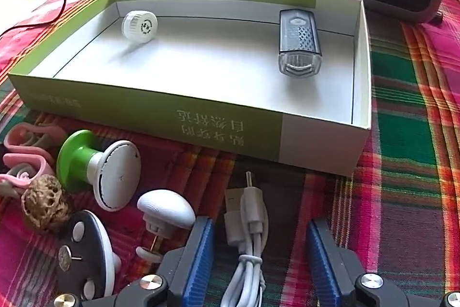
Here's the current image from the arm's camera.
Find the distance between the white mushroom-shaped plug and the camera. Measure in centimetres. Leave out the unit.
11.0

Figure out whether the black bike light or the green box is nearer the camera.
green box

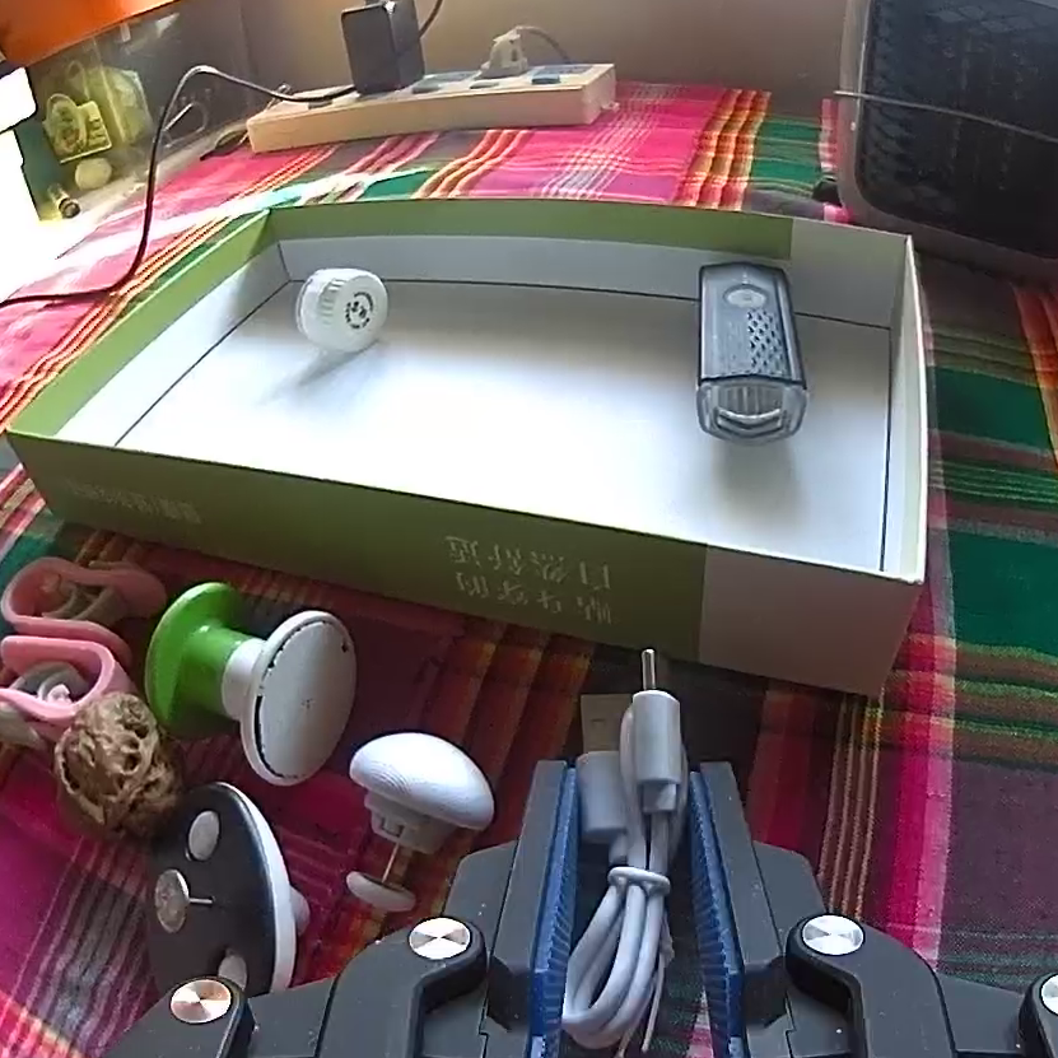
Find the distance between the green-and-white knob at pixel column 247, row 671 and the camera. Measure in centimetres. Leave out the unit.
13.3

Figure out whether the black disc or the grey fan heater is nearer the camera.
black disc

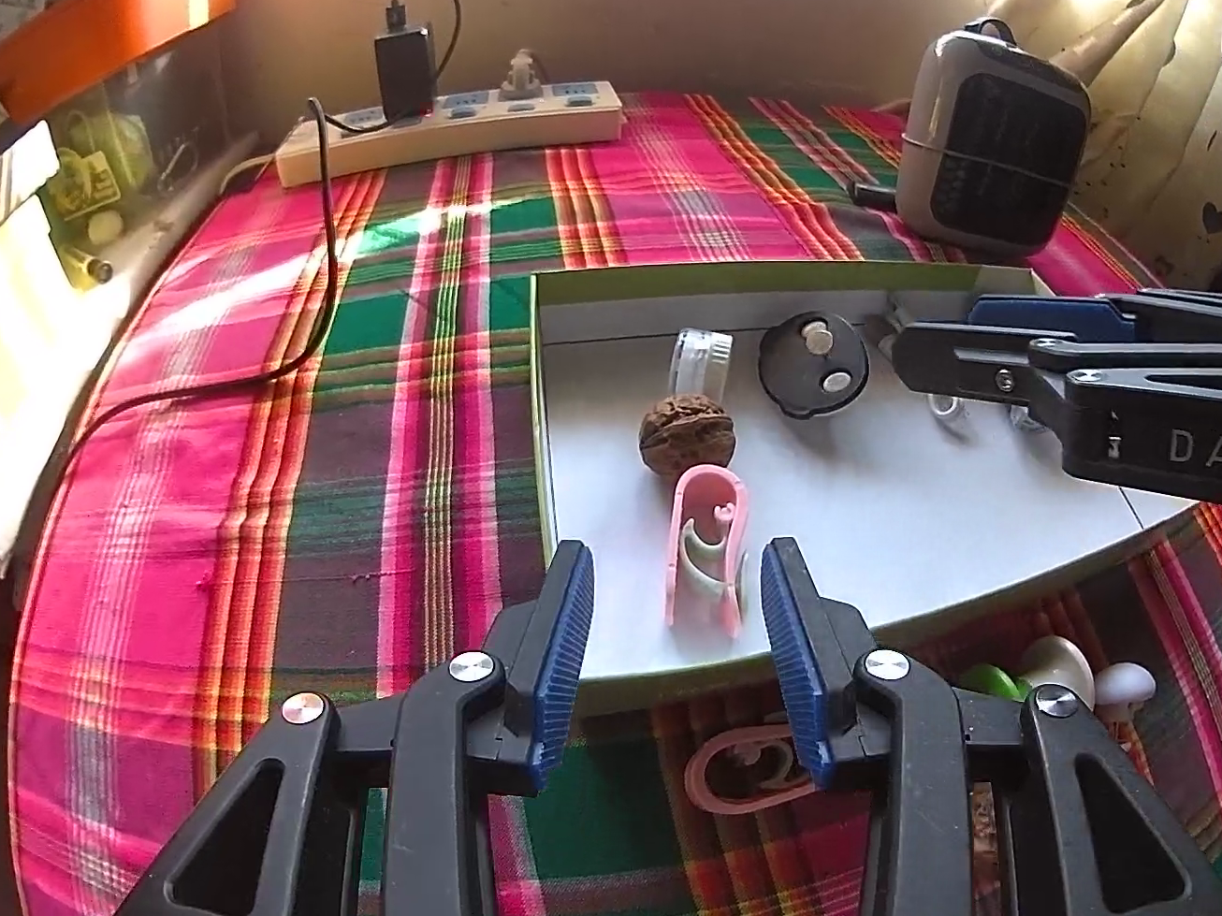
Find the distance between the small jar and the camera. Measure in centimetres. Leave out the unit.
19.0

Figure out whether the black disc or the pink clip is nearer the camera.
pink clip

